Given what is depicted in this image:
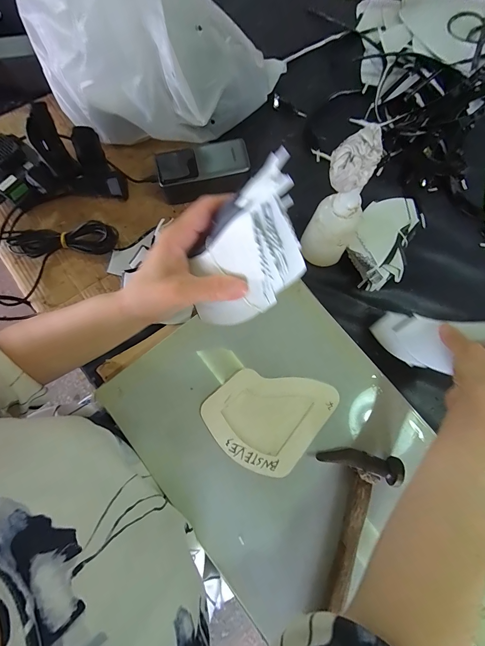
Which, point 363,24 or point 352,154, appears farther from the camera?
point 363,24

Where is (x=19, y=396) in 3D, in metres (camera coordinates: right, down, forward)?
(-0.233, 0.077, 0.308)

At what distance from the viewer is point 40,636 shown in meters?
0.153

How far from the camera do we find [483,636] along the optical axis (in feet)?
1.066

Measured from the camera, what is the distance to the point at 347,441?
34.3cm

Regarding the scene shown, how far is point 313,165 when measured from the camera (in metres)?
0.469

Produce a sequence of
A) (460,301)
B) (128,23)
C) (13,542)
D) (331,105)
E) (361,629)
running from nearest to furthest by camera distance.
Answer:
1. (13,542)
2. (361,629)
3. (128,23)
4. (460,301)
5. (331,105)

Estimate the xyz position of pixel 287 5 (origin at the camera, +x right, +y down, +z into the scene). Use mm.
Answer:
(87, -612, 567)

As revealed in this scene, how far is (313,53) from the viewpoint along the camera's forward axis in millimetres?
511

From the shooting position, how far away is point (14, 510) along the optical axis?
0.185 meters

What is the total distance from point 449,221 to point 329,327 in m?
0.281

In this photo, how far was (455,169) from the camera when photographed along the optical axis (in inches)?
17.89

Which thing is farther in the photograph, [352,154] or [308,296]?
[308,296]

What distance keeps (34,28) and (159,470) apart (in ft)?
1.942

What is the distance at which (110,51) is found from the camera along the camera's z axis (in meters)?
0.346

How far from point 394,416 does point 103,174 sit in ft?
1.661

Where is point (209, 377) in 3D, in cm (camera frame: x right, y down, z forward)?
(-4.0, 6.6, 35.9)

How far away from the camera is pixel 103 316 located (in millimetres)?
270

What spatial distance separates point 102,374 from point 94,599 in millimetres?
239

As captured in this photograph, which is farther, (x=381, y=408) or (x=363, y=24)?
(x=363, y=24)

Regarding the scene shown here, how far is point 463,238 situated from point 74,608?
602mm

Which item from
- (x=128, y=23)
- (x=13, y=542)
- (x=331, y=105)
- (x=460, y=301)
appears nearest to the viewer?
(x=13, y=542)

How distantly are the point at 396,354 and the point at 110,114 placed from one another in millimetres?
503
